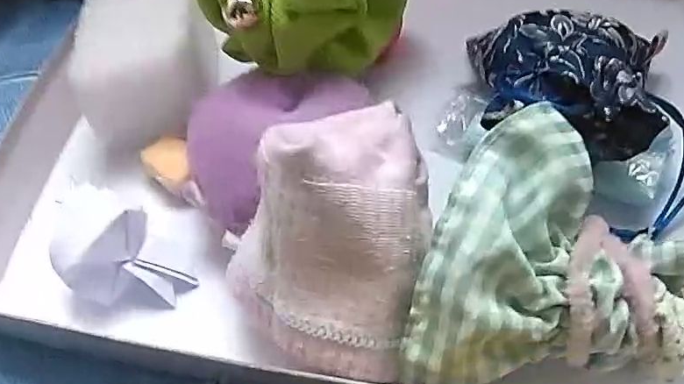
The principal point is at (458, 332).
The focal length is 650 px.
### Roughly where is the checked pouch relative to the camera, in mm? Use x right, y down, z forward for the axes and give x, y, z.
[16, -8, 158]

